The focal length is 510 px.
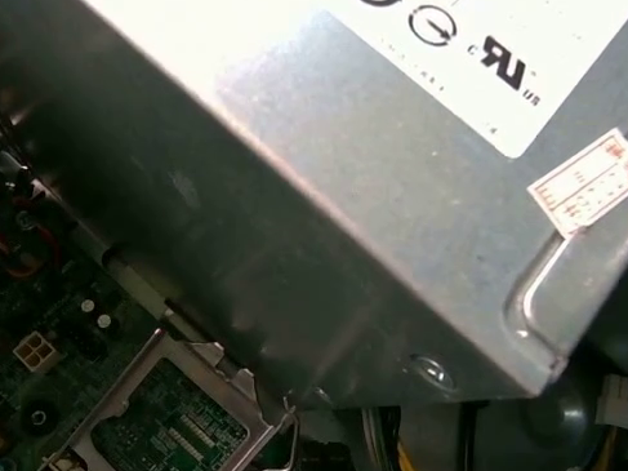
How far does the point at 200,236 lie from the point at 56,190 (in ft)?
0.39

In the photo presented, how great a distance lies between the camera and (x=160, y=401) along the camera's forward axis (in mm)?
168

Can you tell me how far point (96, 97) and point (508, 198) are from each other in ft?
0.19

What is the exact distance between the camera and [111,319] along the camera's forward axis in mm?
167

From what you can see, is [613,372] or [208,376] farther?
[613,372]

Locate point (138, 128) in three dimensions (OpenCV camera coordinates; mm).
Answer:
(-24, -15, 69)

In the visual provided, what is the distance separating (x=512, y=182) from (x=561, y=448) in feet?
0.62

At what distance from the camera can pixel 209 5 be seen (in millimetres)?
54

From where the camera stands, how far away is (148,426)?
0.540ft

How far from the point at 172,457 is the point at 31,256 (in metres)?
0.09

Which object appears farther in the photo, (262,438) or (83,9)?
(262,438)

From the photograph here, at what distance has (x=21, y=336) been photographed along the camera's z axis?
16.5 centimetres

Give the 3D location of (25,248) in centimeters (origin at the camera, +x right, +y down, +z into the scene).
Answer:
(-10.2, 0.4, 17.5)

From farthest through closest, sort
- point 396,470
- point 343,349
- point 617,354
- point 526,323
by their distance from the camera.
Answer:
point 617,354 > point 396,470 > point 343,349 > point 526,323

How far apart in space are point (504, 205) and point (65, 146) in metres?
0.10

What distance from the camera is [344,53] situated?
56 millimetres

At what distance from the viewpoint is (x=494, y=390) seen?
52mm

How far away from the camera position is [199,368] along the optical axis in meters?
0.17

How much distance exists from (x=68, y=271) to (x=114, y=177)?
0.293 feet

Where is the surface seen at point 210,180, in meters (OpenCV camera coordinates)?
(-0.013, -0.007, 0.064)

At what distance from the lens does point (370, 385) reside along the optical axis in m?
0.08

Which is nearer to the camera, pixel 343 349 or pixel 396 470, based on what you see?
pixel 343 349

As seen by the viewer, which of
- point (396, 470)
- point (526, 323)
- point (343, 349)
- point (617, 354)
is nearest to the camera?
point (526, 323)
